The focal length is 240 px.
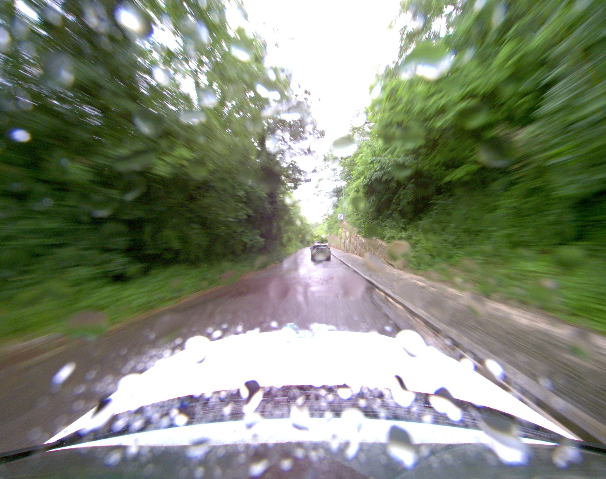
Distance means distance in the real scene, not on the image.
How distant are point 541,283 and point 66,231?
9339mm

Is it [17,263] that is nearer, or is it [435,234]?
[17,263]

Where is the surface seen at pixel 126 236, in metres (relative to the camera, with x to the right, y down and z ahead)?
(-4.37, -0.07, 5.84)

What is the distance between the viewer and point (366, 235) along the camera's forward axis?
1948cm

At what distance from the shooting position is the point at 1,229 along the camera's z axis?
13.6ft

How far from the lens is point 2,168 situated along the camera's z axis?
404 cm

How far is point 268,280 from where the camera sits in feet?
32.2

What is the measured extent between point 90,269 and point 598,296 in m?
8.55

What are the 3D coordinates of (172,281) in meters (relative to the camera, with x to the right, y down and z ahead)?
(-3.79, 1.21, 6.83)

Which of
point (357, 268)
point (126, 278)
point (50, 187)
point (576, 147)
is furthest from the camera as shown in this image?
point (357, 268)

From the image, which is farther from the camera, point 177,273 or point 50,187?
point 177,273

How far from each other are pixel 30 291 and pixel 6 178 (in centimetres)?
204

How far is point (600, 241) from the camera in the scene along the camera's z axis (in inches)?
156

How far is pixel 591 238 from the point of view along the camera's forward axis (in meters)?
4.24

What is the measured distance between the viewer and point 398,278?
7.95 meters

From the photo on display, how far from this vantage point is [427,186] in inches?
561

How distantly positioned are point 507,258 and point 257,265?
37.8 feet

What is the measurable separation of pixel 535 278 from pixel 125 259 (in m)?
8.84

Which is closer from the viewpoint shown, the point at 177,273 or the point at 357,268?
the point at 177,273

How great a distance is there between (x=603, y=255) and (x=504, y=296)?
1.54 metres

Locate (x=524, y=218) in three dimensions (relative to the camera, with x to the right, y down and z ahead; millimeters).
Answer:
(5527, -522, 5923)

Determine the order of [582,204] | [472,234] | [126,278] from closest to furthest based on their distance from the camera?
[582,204], [126,278], [472,234]

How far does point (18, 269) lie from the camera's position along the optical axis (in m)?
4.17
